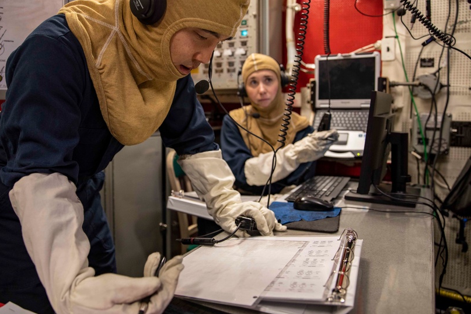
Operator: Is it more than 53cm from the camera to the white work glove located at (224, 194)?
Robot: Yep
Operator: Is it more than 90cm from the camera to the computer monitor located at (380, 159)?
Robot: Yep
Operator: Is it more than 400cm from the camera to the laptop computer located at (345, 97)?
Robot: Nope
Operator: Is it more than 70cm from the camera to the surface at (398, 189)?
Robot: Yep
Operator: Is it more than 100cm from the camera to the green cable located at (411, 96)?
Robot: Yep
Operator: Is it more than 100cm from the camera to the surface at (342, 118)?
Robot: Yep
